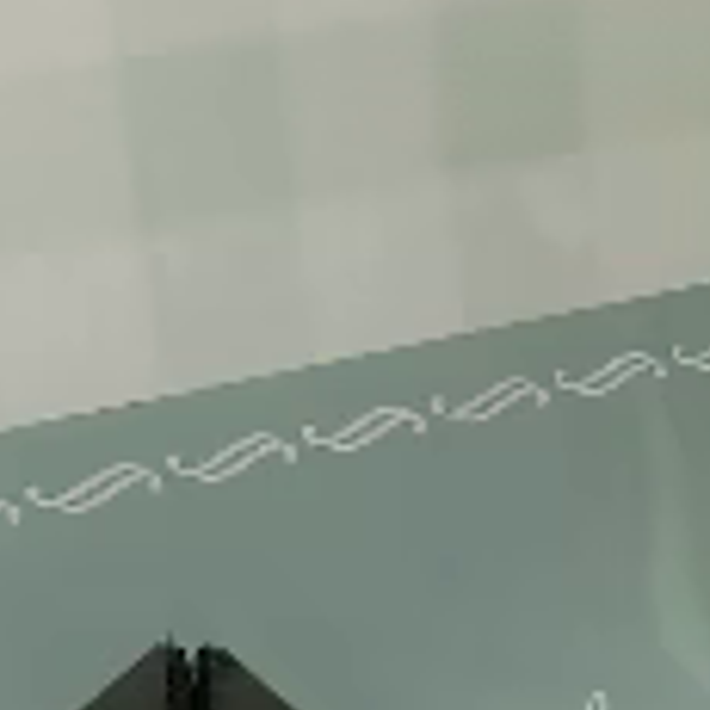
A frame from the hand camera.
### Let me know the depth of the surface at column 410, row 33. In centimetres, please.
36.3cm

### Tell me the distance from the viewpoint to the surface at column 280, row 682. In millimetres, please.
376mm

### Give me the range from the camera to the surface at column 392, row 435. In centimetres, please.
37.8cm

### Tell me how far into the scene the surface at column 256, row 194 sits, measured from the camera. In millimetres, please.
355mm

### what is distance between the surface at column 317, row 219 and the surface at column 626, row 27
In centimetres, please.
9.3cm

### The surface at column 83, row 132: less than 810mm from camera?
yes

